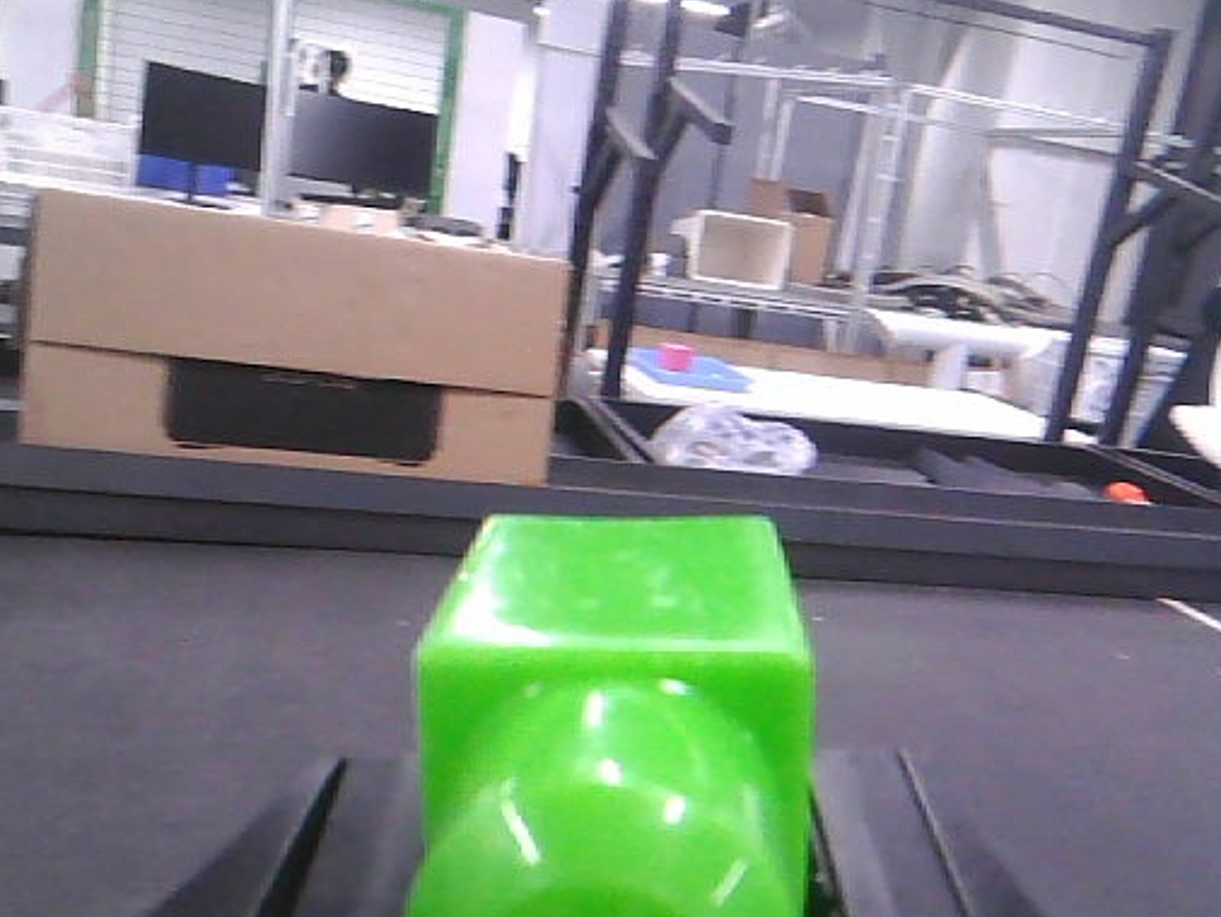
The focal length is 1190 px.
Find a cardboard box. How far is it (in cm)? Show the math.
Pixel: (189, 329)
Edge pixels: (27, 315), (557, 368)
Size in the image = √((557 − 27)² + (368 − 315)²) = 533 px
Actual size ≈ 44.1 cm
Depth = focal length × actual size ÷ size in the image = 1190 × 44.1 ÷ 533 = 98.5 cm
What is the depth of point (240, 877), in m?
0.10
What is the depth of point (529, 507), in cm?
108.2
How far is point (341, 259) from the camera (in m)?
1.03
